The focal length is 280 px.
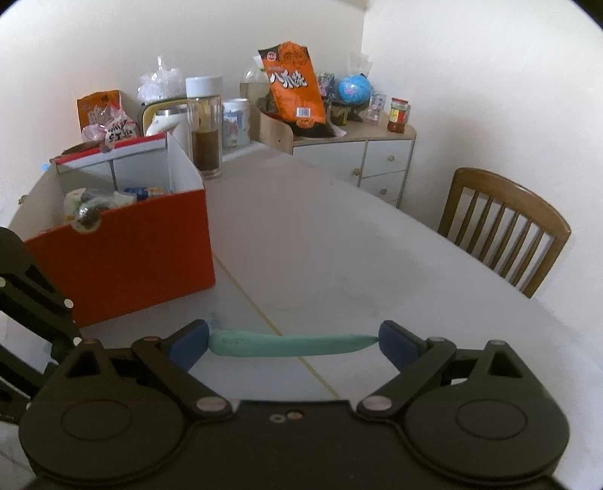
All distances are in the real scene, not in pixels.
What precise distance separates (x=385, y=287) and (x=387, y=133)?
808 mm

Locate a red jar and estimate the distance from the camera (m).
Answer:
[398,115], 0.902 m

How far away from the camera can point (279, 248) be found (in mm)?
346

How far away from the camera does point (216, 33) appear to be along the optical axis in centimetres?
62.8

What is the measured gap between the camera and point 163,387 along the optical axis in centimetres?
6.1

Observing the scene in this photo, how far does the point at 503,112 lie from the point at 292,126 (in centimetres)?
69.6

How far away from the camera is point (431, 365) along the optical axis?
0.074 metres

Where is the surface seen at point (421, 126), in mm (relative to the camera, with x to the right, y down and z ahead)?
(480, -508, 913)

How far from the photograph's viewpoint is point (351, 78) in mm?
941

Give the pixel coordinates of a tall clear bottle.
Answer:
[204,128]

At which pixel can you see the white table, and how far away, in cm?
[339,241], 36.7 cm

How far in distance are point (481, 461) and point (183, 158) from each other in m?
0.360

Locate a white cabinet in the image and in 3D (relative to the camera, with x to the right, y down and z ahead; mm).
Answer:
(358, 155), at (194, -323, 818)

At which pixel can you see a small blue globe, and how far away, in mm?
(354,89), 943 mm

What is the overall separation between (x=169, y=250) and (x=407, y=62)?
1.108 m

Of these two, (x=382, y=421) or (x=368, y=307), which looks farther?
(x=368, y=307)

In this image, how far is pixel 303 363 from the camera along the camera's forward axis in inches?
8.75

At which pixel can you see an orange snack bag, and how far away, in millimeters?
[292,87], 612 millimeters

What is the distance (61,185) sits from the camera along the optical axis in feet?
1.080

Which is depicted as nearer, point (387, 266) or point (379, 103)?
point (387, 266)

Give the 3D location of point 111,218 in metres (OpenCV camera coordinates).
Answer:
(-0.147, -0.032, 0.187)

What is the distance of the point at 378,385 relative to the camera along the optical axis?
0.678 ft

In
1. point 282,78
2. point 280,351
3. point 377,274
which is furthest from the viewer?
point 282,78
